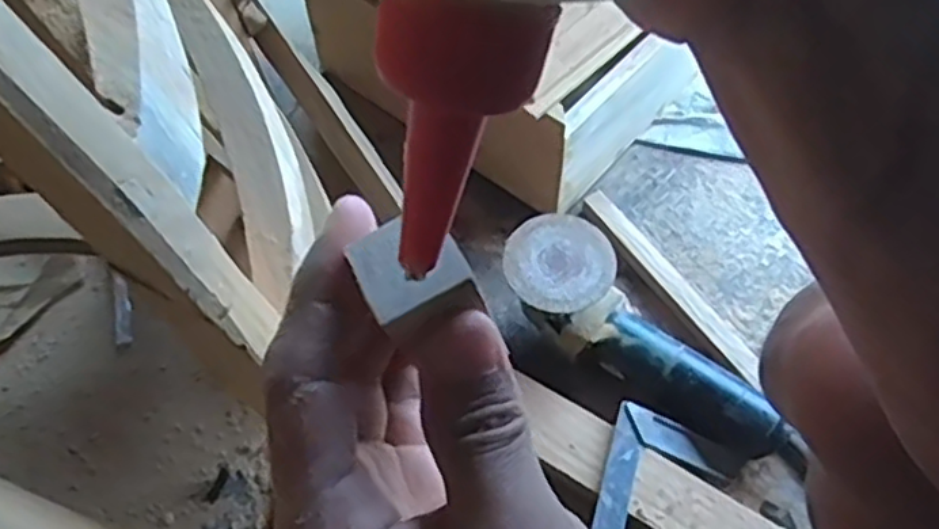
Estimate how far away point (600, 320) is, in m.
0.716
